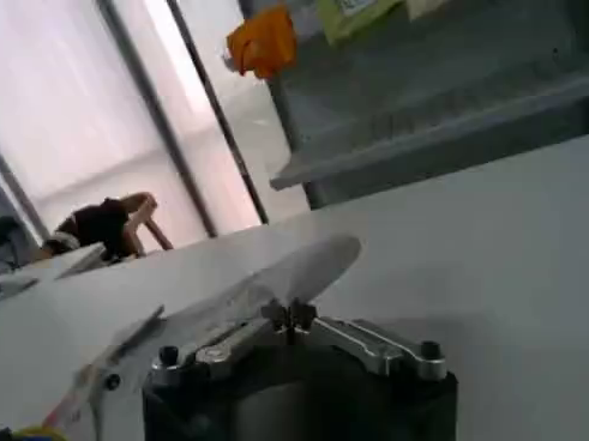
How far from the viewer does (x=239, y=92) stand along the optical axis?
1.71m

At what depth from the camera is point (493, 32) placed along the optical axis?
1.22 metres

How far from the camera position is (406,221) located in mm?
467

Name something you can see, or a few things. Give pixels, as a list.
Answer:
- grey shirt [248, 288]

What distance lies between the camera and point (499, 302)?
0.29 meters

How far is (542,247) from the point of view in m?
0.33

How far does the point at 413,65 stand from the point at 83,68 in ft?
5.22

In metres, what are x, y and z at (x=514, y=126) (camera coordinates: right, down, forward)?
(0.684, -0.293, 1.271)

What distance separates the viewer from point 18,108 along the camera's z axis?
84.52 inches

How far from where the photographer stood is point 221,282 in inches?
19.98

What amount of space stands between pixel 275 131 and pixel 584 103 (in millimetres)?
1076

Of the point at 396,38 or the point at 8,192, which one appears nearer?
the point at 396,38

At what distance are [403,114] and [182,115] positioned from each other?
107.5cm

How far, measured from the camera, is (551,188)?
0.41 m

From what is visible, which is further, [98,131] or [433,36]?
[98,131]

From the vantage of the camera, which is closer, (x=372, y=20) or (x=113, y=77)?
(x=372, y=20)

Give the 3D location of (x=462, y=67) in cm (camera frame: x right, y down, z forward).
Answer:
(52.8, -48.2, 128.2)

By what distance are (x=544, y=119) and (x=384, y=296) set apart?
1.19 m
